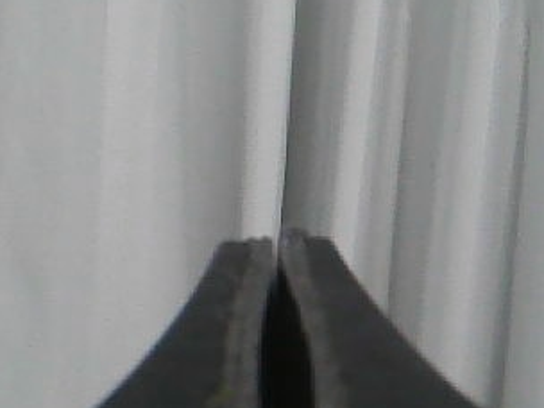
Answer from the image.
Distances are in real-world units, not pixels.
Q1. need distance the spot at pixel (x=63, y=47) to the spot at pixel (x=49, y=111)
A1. About 5.1 centimetres.

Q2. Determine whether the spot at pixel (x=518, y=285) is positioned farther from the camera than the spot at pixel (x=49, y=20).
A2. Yes.

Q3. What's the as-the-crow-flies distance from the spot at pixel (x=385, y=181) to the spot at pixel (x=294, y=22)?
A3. About 15.3 centimetres.

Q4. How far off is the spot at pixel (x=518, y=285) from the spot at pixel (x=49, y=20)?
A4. About 45.6 centimetres.

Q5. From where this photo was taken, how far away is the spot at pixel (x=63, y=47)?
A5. About 66.5 centimetres.

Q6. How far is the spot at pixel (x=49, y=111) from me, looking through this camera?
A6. About 66.9 centimetres.

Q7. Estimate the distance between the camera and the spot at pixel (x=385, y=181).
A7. About 73.7 centimetres.

